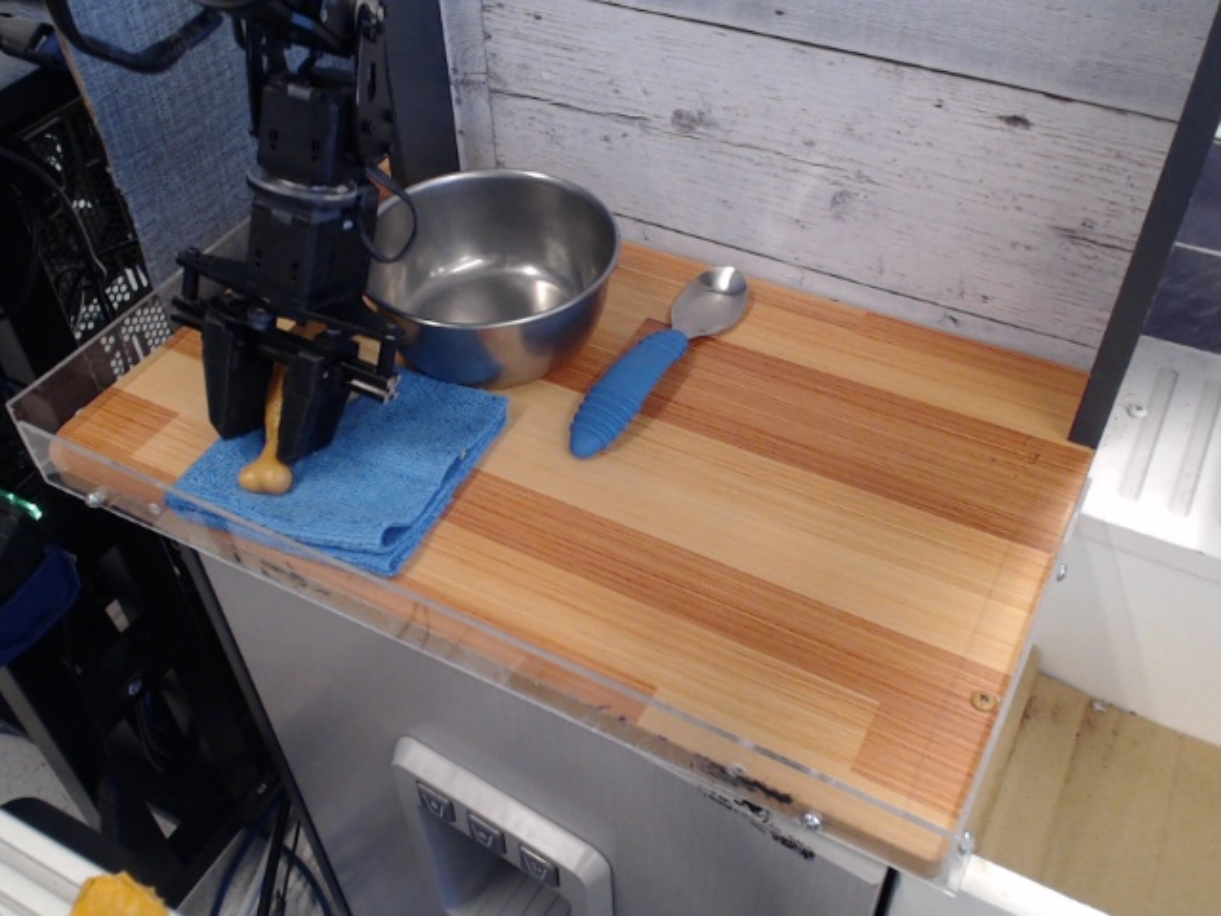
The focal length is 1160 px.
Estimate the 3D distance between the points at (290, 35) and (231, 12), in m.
0.021
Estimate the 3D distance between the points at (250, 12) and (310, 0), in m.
0.020
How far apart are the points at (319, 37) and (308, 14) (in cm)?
1.9
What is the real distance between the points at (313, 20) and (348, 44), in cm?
3.1
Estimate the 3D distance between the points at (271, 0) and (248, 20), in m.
0.042
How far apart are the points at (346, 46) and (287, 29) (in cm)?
2.1
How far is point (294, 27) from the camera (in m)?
0.381
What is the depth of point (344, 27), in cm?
39.0
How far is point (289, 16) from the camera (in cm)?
36.5
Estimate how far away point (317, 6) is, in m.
0.374
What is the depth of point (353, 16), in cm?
39.5
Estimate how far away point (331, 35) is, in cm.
38.4
